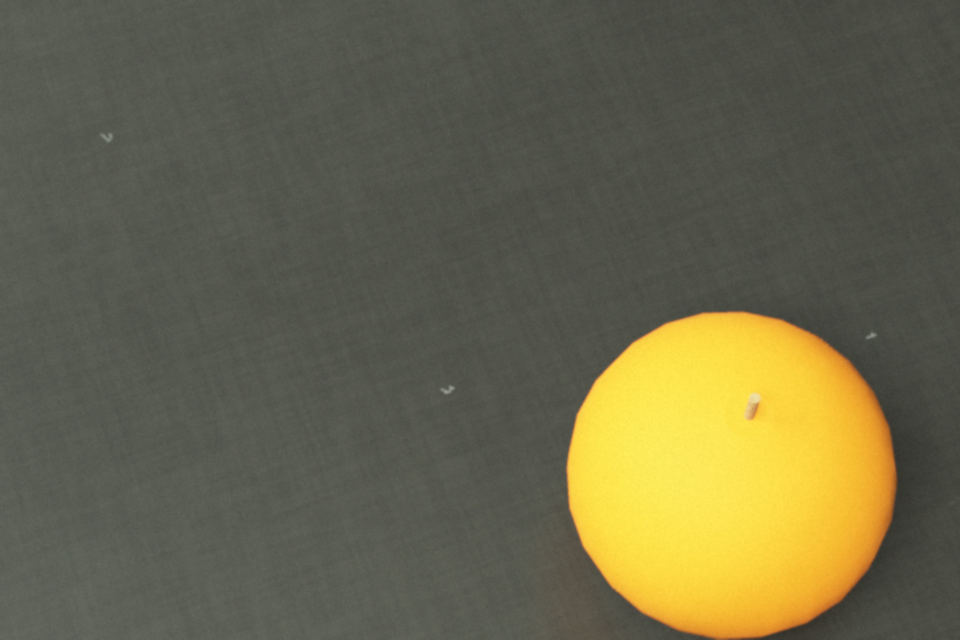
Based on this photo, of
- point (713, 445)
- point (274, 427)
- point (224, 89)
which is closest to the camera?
point (713, 445)

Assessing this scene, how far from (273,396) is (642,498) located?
0.12m

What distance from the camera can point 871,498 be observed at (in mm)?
503

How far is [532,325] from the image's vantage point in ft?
1.93

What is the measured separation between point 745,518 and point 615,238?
12.9 cm

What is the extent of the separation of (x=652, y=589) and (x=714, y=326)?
64mm

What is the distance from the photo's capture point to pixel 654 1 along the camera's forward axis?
633mm

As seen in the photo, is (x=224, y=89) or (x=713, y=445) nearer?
(x=713, y=445)

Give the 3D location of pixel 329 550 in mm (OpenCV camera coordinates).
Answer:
(-39, 60, 558)

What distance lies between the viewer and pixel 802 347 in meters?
0.51

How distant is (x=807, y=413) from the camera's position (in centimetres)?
49.8

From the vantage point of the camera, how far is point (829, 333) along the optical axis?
58.7cm

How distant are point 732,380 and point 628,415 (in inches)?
1.01

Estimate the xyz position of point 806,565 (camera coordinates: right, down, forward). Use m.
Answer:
(0.075, 0.056, 0.497)

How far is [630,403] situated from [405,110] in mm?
146

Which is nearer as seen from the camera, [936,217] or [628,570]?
[628,570]

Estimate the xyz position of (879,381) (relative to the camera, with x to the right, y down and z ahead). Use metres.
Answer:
(0.107, 0.017, 0.581)

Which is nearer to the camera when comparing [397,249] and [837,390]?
[837,390]

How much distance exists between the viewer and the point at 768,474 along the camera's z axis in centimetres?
49.2

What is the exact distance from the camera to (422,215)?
0.60 m

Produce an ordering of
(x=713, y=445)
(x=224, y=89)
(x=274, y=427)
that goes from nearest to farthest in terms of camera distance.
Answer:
(x=713, y=445) → (x=274, y=427) → (x=224, y=89)

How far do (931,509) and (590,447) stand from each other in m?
0.11

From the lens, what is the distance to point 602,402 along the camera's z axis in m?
0.52
